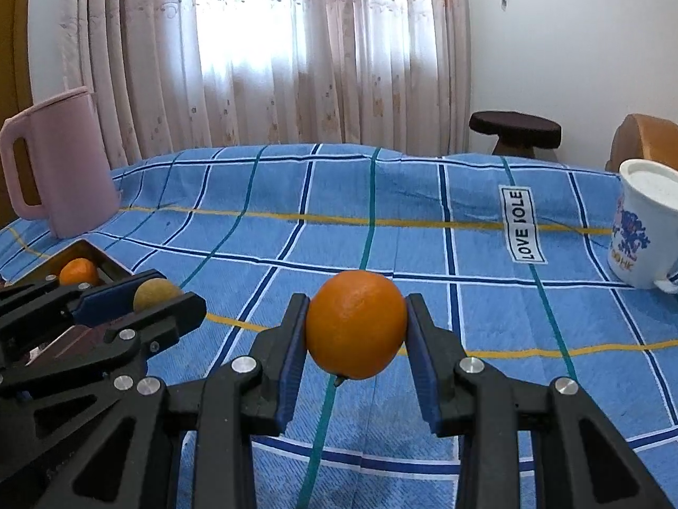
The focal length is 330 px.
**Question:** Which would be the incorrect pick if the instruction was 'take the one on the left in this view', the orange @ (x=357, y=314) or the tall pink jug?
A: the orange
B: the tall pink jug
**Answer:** A: the orange

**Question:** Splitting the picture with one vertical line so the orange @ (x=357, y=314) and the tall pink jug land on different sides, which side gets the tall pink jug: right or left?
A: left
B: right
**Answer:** A: left

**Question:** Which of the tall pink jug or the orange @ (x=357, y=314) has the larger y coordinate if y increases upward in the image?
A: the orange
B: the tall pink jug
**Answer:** B: the tall pink jug

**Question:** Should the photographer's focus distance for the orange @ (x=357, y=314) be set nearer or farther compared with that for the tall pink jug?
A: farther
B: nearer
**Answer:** B: nearer

